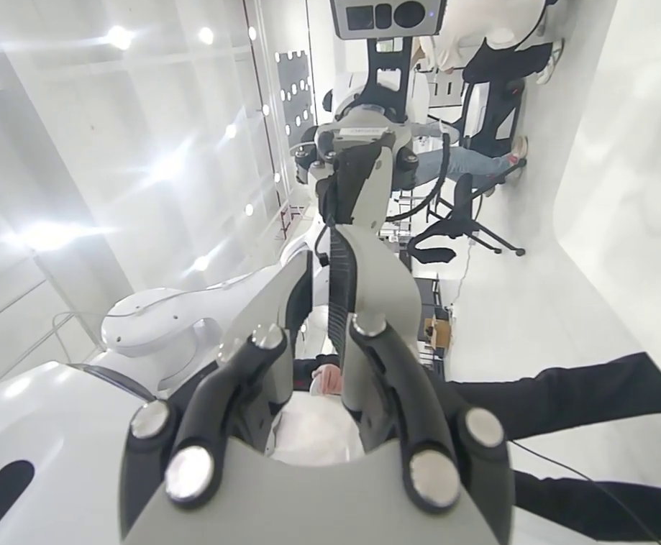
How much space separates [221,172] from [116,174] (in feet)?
5.570

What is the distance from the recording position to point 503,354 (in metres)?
2.757

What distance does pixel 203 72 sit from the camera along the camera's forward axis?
14.926ft

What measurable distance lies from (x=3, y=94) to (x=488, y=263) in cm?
479.0

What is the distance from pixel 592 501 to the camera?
3.207ft

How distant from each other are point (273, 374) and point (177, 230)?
499.2 centimetres

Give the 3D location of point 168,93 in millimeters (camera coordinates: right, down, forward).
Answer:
(-2221, -2454, 4072)

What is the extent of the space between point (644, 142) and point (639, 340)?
173mm

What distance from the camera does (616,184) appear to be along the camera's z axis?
32.5cm

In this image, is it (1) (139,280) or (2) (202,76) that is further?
(2) (202,76)

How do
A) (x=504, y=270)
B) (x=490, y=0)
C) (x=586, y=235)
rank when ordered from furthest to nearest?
(x=504, y=270) → (x=490, y=0) → (x=586, y=235)

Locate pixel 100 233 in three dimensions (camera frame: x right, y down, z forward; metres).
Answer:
(-2.650, -0.463, 3.509)

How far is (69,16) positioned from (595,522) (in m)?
5.245

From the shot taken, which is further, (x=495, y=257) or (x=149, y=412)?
(x=495, y=257)

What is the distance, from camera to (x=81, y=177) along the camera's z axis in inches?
128.37

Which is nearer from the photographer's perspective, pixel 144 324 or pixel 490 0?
pixel 144 324

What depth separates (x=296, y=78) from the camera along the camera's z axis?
5771 mm

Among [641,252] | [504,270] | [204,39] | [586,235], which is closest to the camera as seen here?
[641,252]

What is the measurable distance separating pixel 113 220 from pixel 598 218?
438.9 cm

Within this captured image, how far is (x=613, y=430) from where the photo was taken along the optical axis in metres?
1.442

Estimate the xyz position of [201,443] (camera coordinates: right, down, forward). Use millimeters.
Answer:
(-25, 33, 64)

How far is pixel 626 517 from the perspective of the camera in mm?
948

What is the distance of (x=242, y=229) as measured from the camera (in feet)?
18.749
